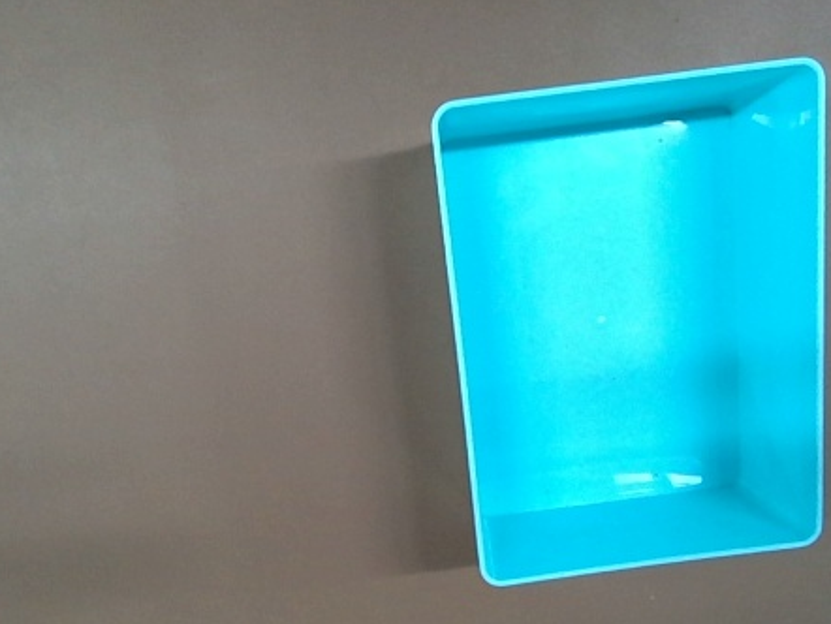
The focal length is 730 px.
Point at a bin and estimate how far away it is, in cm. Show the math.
Position in the image: (779, 324)
Endpoints: (625, 81), (678, 561)
Size in the image = √((678 - 625)² + (561 - 81)²) = 483 px
True size ≈ 32.2 cm
Distance from the camera = focal length × true size / size in the image = 730 × 32.2 / 483 = 48.7 cm
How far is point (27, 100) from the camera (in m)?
0.527
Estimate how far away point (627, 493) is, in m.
0.602
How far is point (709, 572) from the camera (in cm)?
62.0
